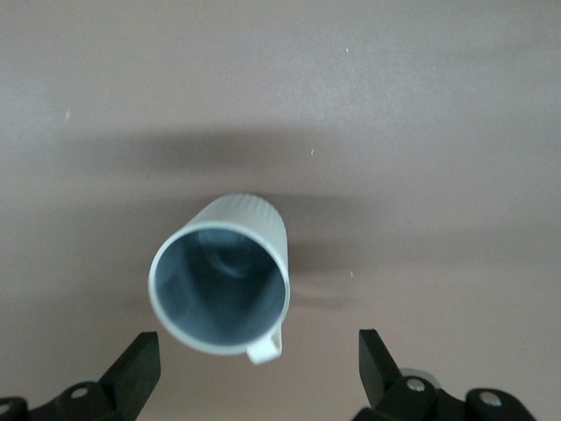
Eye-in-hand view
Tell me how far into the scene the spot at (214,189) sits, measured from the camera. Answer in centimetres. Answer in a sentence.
Seen from the camera, the spot at (214,189) lies at a depth of 28.4 centimeters.
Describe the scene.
A white mug with a bluish interior sits on a plain greyish-beige surface, with its open end facing the camera. Two black gripper fingers reach in from the bottom of the view. Soft shadows fall across the otherwise empty surface.
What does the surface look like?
It is a plain, smooth, greyish-beige surface with soft shadows.
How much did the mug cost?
Can't tell from the photo.
